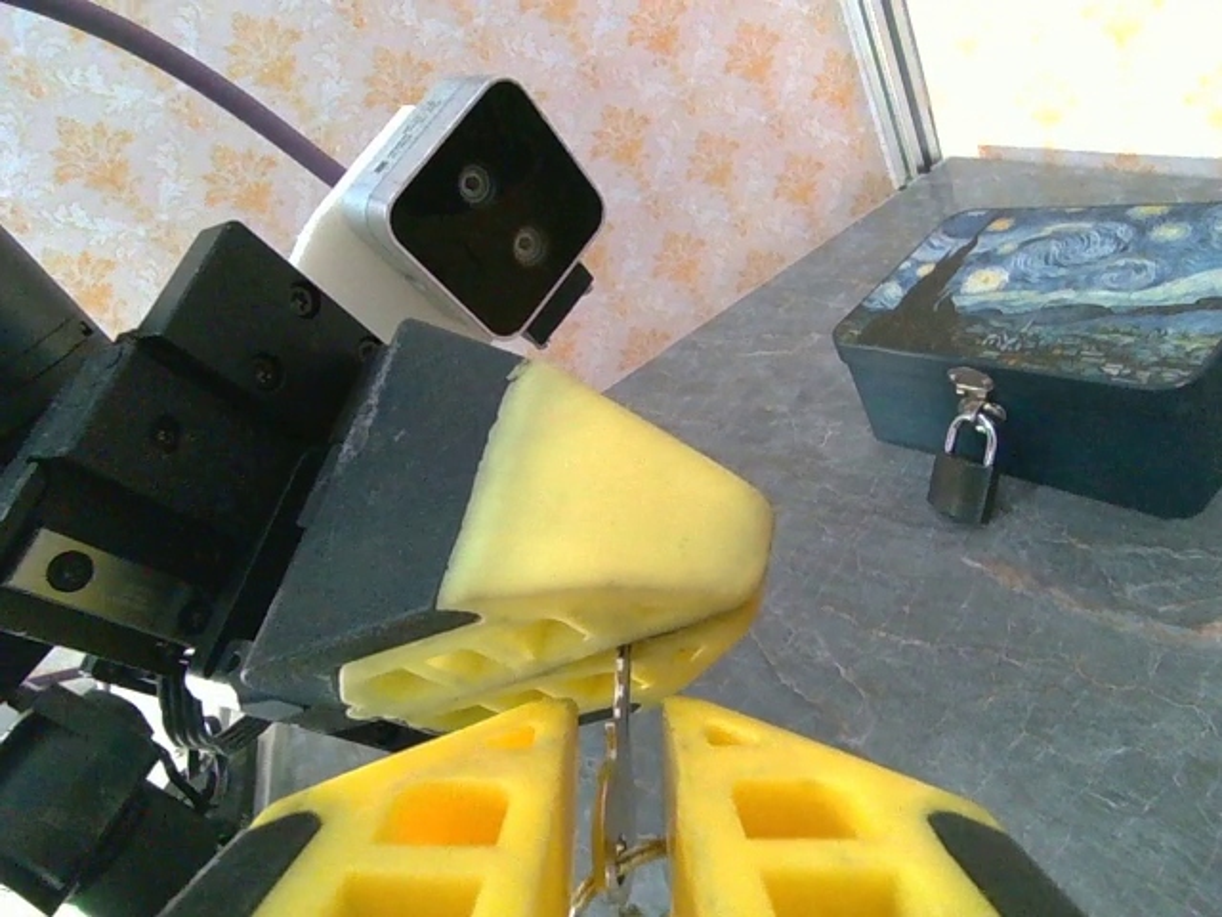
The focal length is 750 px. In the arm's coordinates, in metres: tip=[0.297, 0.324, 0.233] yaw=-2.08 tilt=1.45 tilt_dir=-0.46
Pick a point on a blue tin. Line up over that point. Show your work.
Blue tin: at (1068, 363)
Going straight down, the gripper lands at: (621, 733)
Gap right in the picture ≈ 0.142 m
Gap up in the picture ≈ 0.214 m
Picture right, in the arm's axes = (cos(yaw), sin(yaw)) = (cos(-2.08), sin(-2.08)) = (-0.487, -0.873)
Picture up, in the arm's axes = (-sin(yaw), cos(yaw)) = (0.873, -0.487)
Move = gap right × picture right + gap up × picture up = 0.142 × (-0.487, -0.873) + 0.214 × (0.873, -0.487) = (0.118, -0.228) m
New position = tip + move = (0.297, 0.324) + (0.118, -0.228) = (0.415, 0.096) m
Distance to move = √(0.118² + (-0.228)²) = 0.257 m
Lined up before the move (within 0.02 m)? 0.257 ≥ 0.02, so no
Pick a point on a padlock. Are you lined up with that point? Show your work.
Padlock: at (965, 469)
Going straight down, the gripper lands at: (621, 733)
Gap right in the picture ≈ 0.095 m
Gap up in the picture ≈ 0.232 m
Picture right, in the arm's axes = (cos(yaw), sin(yaw)) = (cos(-2.08), sin(-2.08)) = (-0.487, -0.873)
Picture up, in the arm's axes = (-sin(yaw), cos(yaw)) = (0.873, -0.487)
Move = gap right × picture right + gap up × picture up = 0.095 × (-0.487, -0.873) + 0.232 × (0.873, -0.487) = (0.156, -0.196) m
New position = tip + move = (0.297, 0.324) + (0.156, -0.196) = (0.453, 0.128) m
Distance to move = √(0.156² + (-0.196)²) = 0.251 m
Lined up (within 0.02 m)? 0.251 ≥ 0.02, so no
